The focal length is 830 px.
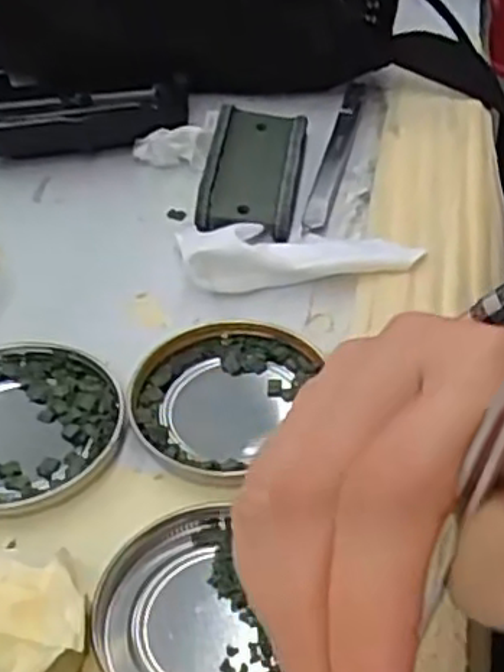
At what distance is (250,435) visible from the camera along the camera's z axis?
1.074 ft

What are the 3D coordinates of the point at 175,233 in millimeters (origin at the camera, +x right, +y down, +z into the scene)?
(-34, -45, 404)

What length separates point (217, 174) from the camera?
416 mm

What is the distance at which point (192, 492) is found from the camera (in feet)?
1.010

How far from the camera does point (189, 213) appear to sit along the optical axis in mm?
424

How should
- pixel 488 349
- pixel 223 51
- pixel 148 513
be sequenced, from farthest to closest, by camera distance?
1. pixel 223 51
2. pixel 148 513
3. pixel 488 349

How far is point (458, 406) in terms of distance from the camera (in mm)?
150

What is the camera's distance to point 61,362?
0.350 meters

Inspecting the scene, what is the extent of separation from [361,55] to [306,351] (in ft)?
0.815

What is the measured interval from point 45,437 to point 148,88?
0.767 ft

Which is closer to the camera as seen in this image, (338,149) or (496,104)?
(338,149)

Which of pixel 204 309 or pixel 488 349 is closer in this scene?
pixel 488 349

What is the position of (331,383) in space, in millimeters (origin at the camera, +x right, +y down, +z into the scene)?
(17, 11, 179)

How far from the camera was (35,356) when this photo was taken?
355 mm

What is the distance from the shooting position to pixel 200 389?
0.341m

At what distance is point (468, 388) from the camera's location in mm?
152

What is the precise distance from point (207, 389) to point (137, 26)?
245mm

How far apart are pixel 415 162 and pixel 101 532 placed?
0.248 metres

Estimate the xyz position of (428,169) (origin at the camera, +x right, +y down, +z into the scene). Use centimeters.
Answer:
(9.0, -8.3, 43.1)

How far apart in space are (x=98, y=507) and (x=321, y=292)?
13.8 cm

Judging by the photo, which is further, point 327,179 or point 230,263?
point 327,179

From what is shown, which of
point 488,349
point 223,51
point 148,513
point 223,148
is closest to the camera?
point 488,349
